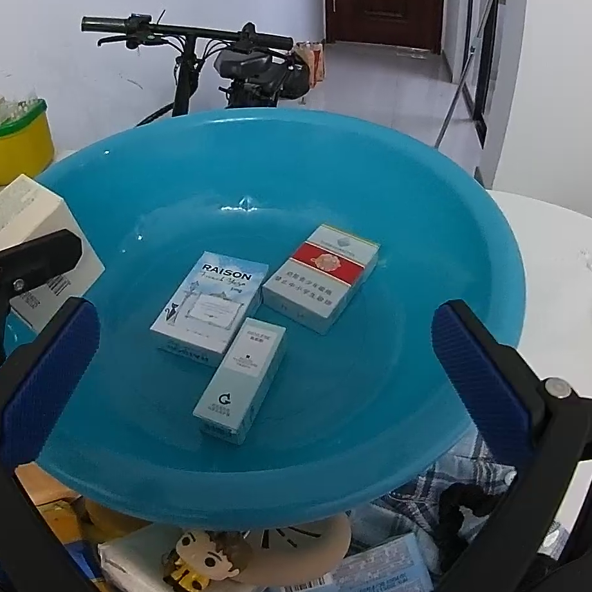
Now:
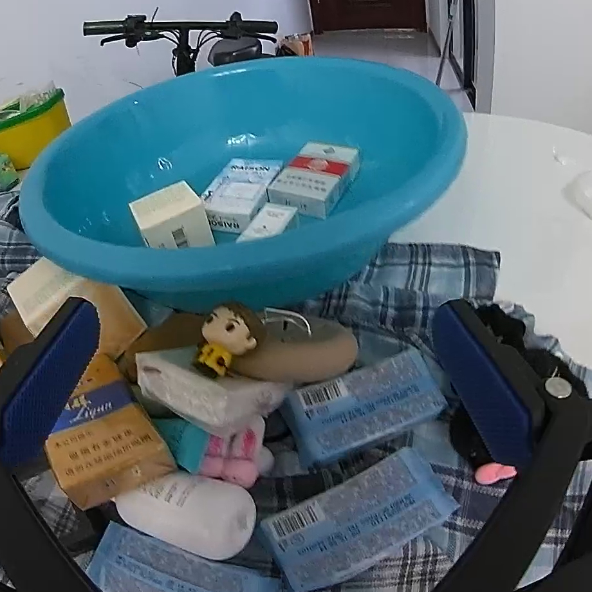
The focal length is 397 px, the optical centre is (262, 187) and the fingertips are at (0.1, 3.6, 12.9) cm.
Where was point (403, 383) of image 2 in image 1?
[392, 572]
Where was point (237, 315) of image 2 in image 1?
[220, 551]
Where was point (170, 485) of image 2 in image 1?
out of view
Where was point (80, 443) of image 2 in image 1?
out of view
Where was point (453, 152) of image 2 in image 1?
[513, 311]
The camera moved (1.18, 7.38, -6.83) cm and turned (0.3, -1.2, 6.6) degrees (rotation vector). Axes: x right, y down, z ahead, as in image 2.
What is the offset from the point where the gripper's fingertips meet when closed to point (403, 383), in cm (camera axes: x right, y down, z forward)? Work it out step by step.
In image 1: (392, 572)
Lens distortion: too large to triangulate
Depth by eye ≈ 17.7 cm
Right of the camera ≈ 7.3 cm
Down from the camera ≈ 10.1 cm
Offset = (right, down, depth) - fingertips = (7.3, 10.1, 17.7) - (0.1, 3.6, 12.9) = (7.2, 6.5, 4.8) cm
Between the fingers? no
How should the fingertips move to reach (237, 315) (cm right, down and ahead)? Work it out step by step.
In image 1: (220, 551)
Lens distortion: too large to triangulate
Depth by eye ≈ 16.1 cm
Right of the camera ≈ -1.1 cm
Down from the camera ≈ 5.4 cm
Offset = (right, down, depth) - fingertips = (-1.1, 5.4, 16.1) - (0.1, 3.6, 12.9) = (-1.2, 1.8, 3.2) cm
Between the fingers? no
